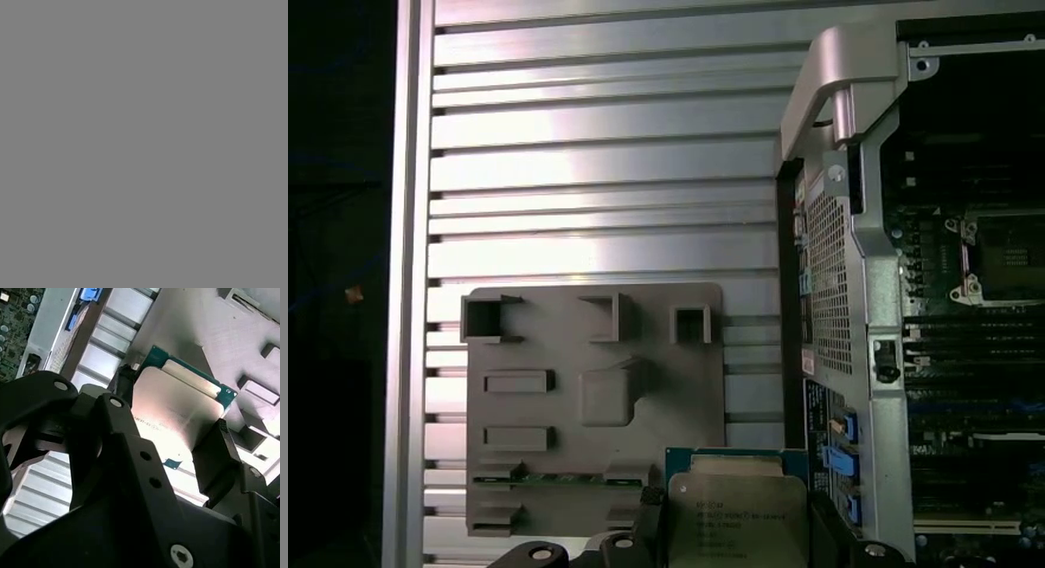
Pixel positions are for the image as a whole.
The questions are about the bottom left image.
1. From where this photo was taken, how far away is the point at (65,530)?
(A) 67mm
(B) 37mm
(A) 67mm
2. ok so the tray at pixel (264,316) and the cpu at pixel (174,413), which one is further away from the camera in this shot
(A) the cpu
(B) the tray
(B) the tray
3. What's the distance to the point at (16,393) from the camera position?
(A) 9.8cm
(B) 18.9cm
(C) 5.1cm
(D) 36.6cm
(A) 9.8cm
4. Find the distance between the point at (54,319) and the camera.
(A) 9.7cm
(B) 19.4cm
(B) 19.4cm
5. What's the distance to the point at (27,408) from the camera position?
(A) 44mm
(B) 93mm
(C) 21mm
(B) 93mm
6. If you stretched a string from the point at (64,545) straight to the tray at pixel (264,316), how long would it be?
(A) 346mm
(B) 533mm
(A) 346mm
